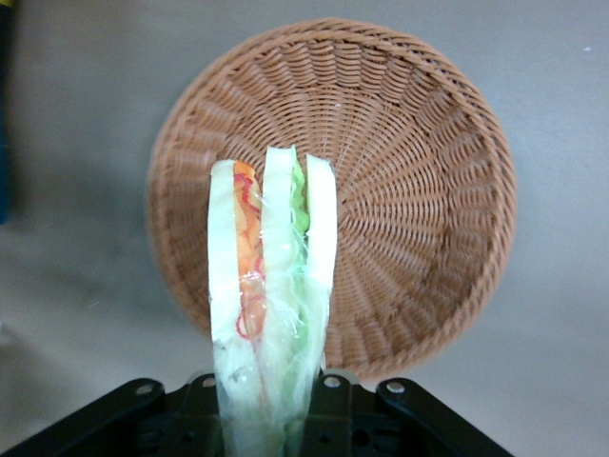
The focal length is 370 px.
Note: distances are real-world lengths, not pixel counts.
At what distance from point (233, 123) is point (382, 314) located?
0.220 metres

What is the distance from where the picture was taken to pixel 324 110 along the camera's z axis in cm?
31.8

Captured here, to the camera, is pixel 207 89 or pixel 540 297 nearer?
pixel 207 89

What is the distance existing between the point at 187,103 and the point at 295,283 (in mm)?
217

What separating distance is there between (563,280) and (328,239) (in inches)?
12.36

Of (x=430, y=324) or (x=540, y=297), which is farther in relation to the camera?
(x=540, y=297)

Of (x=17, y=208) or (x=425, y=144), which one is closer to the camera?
(x=425, y=144)

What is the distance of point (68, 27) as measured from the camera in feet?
1.095

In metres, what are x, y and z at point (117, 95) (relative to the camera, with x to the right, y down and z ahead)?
(-0.177, -0.129, 0.343)

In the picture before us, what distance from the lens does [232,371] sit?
0.107m

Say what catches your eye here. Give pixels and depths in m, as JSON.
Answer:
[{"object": "sandwich", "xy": [271, 296], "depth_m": 0.119}, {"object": "basket", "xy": [419, 190], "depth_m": 0.324}]

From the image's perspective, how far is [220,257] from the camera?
0.124 metres

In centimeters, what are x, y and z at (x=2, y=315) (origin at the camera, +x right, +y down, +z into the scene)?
(-33.0, 8.9, 39.8)

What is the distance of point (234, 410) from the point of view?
0.101 m

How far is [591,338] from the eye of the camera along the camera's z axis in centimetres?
35.5

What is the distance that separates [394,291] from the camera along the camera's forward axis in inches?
13.54

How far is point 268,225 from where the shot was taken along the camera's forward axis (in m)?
0.135

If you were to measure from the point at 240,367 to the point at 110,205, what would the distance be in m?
0.319
